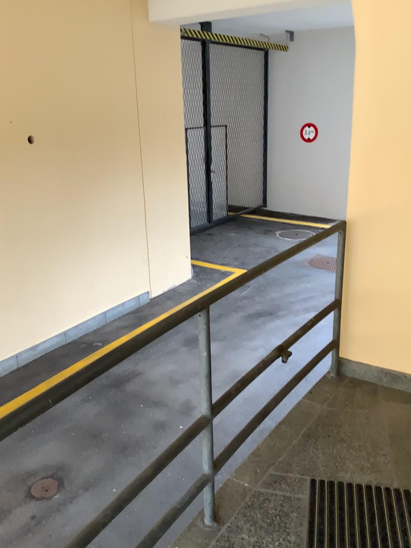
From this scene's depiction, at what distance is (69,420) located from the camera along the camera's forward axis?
4.26 metres

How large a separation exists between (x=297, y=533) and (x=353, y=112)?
1999 mm

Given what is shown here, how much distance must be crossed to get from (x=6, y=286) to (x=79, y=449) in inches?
73.8

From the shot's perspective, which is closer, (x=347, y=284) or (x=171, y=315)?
(x=171, y=315)

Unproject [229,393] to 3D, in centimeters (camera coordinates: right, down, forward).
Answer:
(9, 46, 199)

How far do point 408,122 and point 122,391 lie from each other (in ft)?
10.9

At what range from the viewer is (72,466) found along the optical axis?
3.70m

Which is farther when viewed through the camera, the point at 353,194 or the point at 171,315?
the point at 353,194

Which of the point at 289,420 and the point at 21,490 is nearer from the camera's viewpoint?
the point at 289,420

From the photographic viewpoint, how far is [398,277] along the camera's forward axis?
2.75 m

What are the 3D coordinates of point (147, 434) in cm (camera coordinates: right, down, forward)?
(-45, 124, 399)

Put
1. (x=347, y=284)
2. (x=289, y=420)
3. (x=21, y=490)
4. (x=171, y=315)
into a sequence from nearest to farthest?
1. (x=171, y=315)
2. (x=289, y=420)
3. (x=347, y=284)
4. (x=21, y=490)

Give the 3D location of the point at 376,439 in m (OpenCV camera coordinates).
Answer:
(0.82, 0.79, 2.46)

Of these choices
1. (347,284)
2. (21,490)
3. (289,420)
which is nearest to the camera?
(289,420)

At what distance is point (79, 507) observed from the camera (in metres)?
3.29

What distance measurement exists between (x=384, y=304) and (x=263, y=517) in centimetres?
138

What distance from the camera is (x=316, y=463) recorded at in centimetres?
232

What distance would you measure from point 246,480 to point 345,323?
1176 mm

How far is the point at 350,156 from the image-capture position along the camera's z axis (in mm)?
2701

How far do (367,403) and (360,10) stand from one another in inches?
79.6

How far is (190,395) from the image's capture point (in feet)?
15.0

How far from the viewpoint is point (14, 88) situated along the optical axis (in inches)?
183

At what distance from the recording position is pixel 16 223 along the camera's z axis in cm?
496
